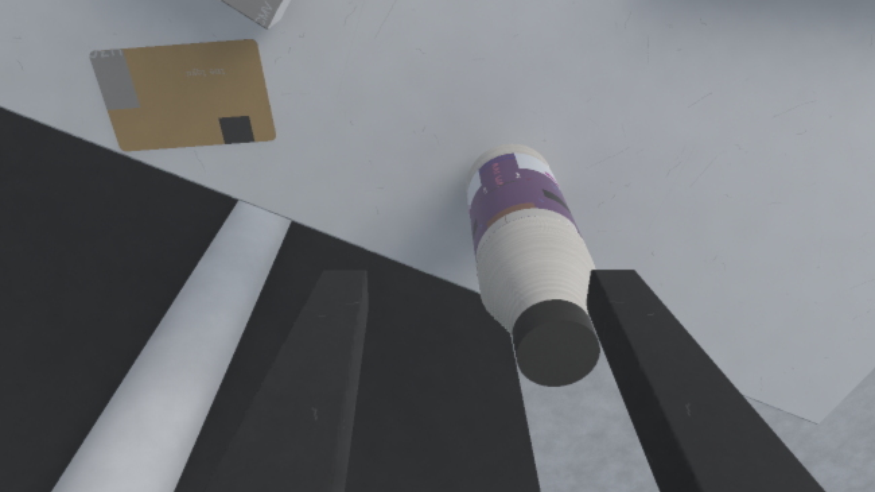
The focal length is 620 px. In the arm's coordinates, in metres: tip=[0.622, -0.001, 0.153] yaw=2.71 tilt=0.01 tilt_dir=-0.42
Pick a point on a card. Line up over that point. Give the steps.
Card: at (185, 95)
Where the gripper would land: (445, 36)
Error right in the picture ~ -0.137 m
Error up in the picture ~ -0.032 m
Picture right, in the arm's axes = (cos(yaw), sin(yaw)) = (cos(2.71), sin(2.71)) = (-0.908, 0.418)
Picture up, in the arm's axes = (-sin(yaw), cos(yaw)) = (-0.418, -0.908)
Move = error right * picture right + error up * picture up = -0.137 * (-0.908, 0.418) + (-0.032) * (-0.418, -0.908) = (0.138, -0.028) m
New position = tip + move = (0.622, -0.001) + (0.138, -0.028) = (0.760, -0.029) m
Length of the move = sqrt(0.138**2 + (-0.028)**2) = 0.141 m
Lined up already (within 0.02 m)? 0.141 >= 0.02, so no
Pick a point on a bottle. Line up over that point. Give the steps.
Bottle: at (532, 264)
Where the gripper would land: (445, 36)
Error right in the picture ~ 0.032 m
Error up in the picture ~ -0.064 m
Picture right, in the arm's axes = (cos(yaw), sin(yaw)) = (cos(2.71), sin(2.71)) = (-0.908, 0.418)
Picture up, in the arm's axes = (-sin(yaw), cos(yaw)) = (-0.418, -0.908)
Move = error right * picture right + error up * picture up = 0.032 * (-0.908, 0.418) + (-0.064) * (-0.418, -0.908) = (-0.002, 0.071) m
New position = tip + move = (0.622, -0.001) + (-0.002, 0.071) = (0.620, 0.070) m
Length of the move = sqrt((-0.002)**2 + 0.071**2) = 0.071 m
Lined up already (within 0.02 m)? 0.071 >= 0.02, so no
